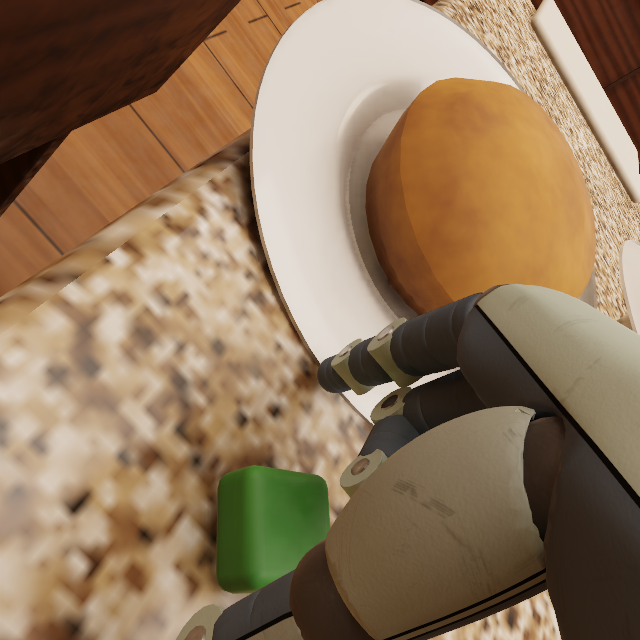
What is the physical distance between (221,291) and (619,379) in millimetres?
121

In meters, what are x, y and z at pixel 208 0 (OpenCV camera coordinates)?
(-0.093, -0.266, 0.494)

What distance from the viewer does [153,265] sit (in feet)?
0.526

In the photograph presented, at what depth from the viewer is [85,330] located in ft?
0.455

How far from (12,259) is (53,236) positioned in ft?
0.296

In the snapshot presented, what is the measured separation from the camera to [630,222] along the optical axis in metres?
0.688

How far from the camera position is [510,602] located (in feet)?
0.257

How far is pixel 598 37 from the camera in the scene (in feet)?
8.823

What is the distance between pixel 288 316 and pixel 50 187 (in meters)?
1.015

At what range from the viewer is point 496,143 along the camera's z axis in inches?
8.23

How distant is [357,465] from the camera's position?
137 millimetres

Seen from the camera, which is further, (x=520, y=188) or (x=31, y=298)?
(x=520, y=188)

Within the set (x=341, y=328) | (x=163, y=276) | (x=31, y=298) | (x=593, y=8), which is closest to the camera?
(x=31, y=298)

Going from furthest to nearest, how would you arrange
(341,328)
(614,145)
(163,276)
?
(614,145) → (341,328) → (163,276)

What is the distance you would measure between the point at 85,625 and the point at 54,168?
1.111 metres

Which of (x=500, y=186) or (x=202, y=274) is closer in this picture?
(x=202, y=274)

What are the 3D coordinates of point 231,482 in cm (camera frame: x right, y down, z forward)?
(-2.1, 3.9, 14.3)

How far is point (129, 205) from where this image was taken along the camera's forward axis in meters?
1.175

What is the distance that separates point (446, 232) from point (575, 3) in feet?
9.909

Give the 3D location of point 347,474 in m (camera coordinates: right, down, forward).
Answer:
(0.006, 0.036, 0.137)

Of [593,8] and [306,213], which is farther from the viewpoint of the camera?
[593,8]

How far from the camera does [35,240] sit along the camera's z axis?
1002 mm
